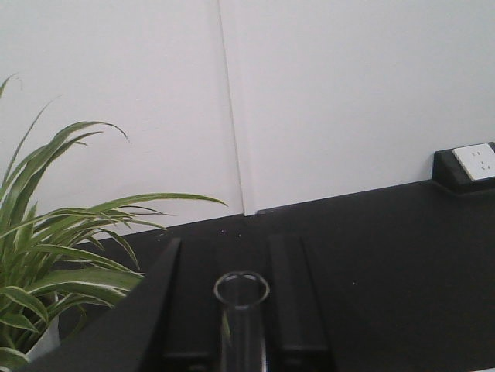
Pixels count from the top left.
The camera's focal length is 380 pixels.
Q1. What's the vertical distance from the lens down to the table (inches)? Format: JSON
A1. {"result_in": 16.2}

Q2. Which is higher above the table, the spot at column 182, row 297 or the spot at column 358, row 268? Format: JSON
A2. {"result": "spot at column 182, row 297"}

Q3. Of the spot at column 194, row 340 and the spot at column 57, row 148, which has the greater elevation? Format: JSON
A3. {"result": "spot at column 194, row 340"}

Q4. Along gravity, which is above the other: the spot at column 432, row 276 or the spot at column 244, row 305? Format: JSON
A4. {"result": "spot at column 244, row 305"}

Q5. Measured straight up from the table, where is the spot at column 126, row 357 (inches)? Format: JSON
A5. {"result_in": 14.2}

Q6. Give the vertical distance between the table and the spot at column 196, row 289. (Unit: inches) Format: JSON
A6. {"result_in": 13.8}

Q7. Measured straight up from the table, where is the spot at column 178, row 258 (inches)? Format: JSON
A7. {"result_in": 13.8}

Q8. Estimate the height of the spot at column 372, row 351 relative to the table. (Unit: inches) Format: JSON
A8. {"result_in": 13.9}

